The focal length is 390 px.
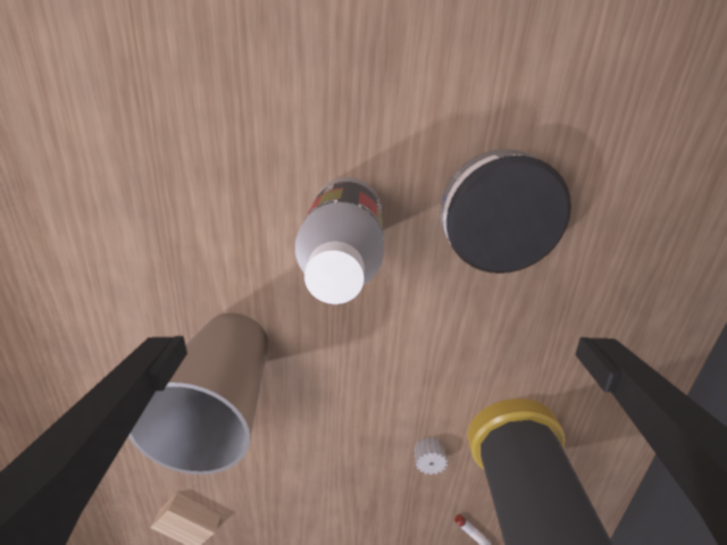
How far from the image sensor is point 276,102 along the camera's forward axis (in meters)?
0.274

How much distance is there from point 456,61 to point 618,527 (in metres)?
1.981

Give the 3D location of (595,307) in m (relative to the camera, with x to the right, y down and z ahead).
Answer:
(0.199, 0.030, 0.338)

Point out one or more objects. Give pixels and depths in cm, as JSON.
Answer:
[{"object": "bottle", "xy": [341, 240], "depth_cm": 20.9}, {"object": "block", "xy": [186, 520], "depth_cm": 44.2}, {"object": "gear", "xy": [431, 455], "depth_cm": 39.3}, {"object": "cup", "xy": [199, 417], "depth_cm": 31.9}, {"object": "can", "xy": [504, 210], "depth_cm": 26.7}, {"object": "pen", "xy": [471, 530], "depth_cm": 45.8}]

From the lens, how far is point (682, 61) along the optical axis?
0.258m

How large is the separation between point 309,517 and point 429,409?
8.55 inches

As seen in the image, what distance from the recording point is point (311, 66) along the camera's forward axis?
0.264 m

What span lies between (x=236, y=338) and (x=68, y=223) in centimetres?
16.4

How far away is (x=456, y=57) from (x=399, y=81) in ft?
0.129

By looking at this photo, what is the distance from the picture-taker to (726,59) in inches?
10.09

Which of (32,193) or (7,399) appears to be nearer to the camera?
(32,193)

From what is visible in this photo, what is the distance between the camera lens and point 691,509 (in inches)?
59.36

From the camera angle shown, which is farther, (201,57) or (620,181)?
(620,181)

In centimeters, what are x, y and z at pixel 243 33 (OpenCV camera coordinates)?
(-7.8, -15.5, 25.7)

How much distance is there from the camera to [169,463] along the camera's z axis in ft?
0.930

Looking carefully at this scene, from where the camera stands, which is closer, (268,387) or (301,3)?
(301,3)

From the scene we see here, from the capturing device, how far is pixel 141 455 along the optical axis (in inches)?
16.98

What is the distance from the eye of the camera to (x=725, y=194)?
0.294 metres
